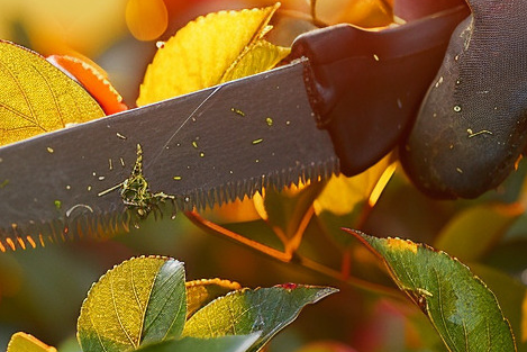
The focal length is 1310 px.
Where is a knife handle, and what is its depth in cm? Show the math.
Location: (372, 81)
Endpoints: (327, 129), (459, 8)
Size in the image = sqrt((459 - 327)^2 + (129 - 8)^2) = 179 px
Physical size ≈ 5.1 cm
Distance = focal length * physical size / size in the image = 1310 * 5.1 / 179 = 37.3 cm
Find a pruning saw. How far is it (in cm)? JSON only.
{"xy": [188, 142], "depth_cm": 35.5}
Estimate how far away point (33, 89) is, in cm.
34.8
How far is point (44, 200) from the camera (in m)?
0.352
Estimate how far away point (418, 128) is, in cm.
37.7
